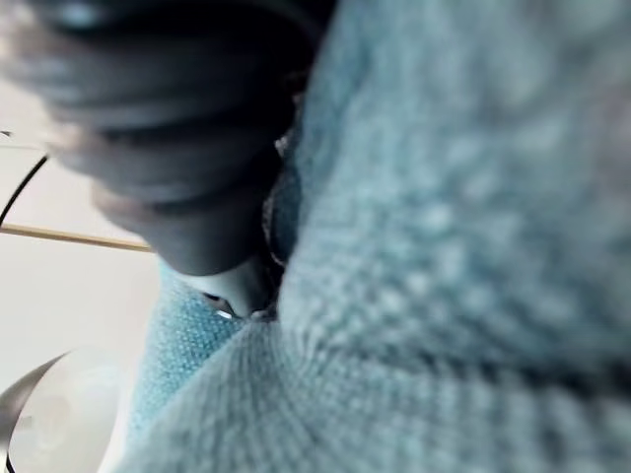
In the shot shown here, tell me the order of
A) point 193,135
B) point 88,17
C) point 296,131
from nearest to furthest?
point 88,17 → point 193,135 → point 296,131

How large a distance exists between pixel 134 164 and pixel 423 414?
0.079 meters

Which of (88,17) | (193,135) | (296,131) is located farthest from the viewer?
(296,131)

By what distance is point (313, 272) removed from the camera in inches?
3.29

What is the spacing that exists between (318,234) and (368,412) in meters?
0.045

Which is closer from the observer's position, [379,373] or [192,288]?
[379,373]

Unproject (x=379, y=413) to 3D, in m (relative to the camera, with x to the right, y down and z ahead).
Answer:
(0.016, 0.036, 0.065)

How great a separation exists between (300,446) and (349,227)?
5.1 centimetres

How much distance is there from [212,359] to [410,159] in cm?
6.5

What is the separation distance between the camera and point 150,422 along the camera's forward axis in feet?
0.260

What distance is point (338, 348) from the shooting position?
0.257ft

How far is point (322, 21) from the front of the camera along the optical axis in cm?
6.4

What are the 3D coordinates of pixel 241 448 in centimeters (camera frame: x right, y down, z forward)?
(-1.5, 4.5, 6.6)

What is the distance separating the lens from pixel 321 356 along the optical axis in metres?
0.080

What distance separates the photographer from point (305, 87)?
0.219 feet

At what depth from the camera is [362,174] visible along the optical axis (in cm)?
6.9

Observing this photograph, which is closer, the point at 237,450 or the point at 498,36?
the point at 498,36

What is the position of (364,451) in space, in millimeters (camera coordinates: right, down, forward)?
(12, 41, 60)

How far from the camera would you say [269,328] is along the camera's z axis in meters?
0.087

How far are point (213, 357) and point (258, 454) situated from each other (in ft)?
0.078

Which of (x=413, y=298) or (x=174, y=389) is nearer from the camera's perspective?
(x=413, y=298)

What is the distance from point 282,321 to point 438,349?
0.045 meters

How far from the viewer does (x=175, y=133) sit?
5.7 centimetres
